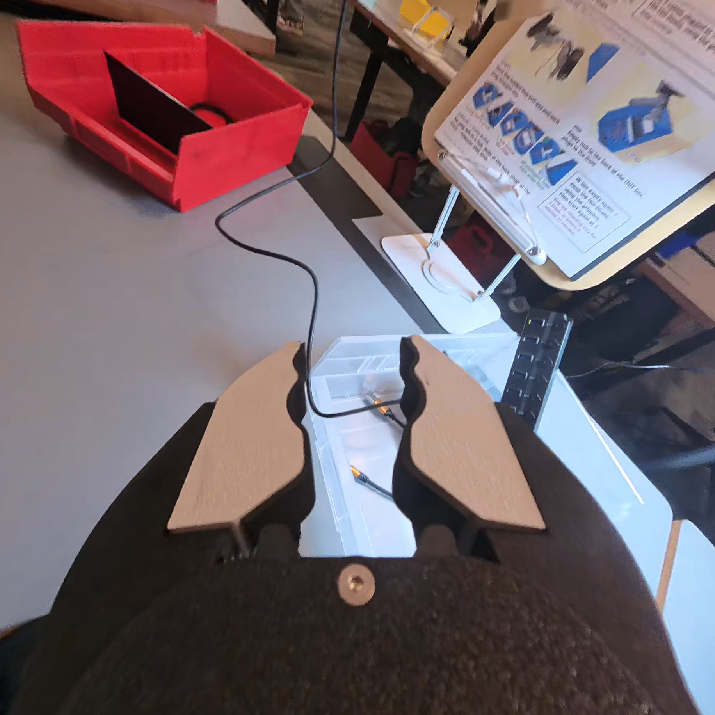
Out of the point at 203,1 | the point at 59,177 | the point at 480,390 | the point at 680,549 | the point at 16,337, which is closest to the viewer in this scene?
the point at 480,390

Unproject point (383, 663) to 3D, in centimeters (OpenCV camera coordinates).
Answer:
(0.3, 4.1, 4.1)

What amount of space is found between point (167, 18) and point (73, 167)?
46.6cm

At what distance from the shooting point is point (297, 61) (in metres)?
2.923

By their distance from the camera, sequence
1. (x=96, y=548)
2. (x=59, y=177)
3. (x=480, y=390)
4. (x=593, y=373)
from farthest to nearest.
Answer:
1. (x=593, y=373)
2. (x=59, y=177)
3. (x=480, y=390)
4. (x=96, y=548)

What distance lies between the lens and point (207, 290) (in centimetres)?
37.6

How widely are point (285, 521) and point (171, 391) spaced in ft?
0.921

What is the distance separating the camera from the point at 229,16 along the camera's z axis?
28.09 inches

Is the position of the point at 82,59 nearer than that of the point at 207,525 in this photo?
No

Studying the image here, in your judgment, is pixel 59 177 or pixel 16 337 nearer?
pixel 16 337

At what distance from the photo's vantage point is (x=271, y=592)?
0.048 metres

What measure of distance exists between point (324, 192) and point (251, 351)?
0.382 meters

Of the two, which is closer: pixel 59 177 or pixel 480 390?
pixel 480 390

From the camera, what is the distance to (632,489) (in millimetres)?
318

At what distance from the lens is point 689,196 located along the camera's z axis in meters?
0.329

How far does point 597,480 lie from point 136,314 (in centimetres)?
52.8

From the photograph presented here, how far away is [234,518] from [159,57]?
686 millimetres

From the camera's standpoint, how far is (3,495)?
0.219m

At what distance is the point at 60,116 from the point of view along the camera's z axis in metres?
0.379

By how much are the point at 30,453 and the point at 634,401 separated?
8.732ft

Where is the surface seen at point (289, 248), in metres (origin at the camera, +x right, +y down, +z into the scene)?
(-0.102, -0.162, 0.470)

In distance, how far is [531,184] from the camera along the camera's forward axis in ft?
1.324

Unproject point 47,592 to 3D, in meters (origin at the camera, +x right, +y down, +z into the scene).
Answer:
(-0.203, 0.154, 0.203)
